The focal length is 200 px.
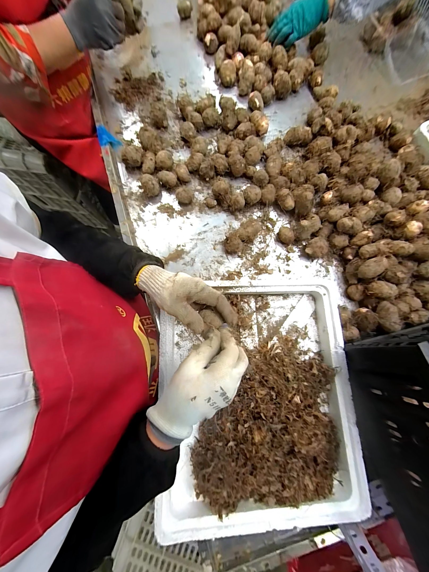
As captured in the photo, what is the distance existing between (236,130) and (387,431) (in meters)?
0.771

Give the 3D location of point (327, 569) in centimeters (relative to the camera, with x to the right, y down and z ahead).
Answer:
(28.7, 71.8, 49.9)

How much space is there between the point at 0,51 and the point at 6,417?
2.112 feet

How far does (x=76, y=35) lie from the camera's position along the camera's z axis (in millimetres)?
411

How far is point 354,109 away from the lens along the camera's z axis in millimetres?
564

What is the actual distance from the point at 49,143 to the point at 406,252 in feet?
3.178

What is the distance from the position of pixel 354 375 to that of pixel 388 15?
3.669 feet

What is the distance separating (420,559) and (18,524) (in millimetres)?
604

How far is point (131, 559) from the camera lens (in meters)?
0.543

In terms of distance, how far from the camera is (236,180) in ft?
1.790

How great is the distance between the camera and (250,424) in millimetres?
348

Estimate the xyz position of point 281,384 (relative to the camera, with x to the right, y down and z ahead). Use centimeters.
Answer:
(12.5, 18.6, 37.1)

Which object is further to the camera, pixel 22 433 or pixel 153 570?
pixel 153 570

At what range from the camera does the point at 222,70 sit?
0.611 m

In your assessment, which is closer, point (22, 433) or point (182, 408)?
point (22, 433)

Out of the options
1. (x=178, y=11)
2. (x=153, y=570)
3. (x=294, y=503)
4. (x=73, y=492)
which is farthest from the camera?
(x=178, y=11)

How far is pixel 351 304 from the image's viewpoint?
0.486 meters

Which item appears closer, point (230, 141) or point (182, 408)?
point (182, 408)

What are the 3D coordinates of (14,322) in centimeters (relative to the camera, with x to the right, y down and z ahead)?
(-16.7, 3.0, 16.4)

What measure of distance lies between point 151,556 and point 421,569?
62.6 centimetres

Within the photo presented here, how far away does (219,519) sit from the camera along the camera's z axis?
33.6 centimetres

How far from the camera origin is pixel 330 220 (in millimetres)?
480

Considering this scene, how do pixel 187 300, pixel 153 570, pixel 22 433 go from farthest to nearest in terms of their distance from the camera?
pixel 153 570, pixel 187 300, pixel 22 433
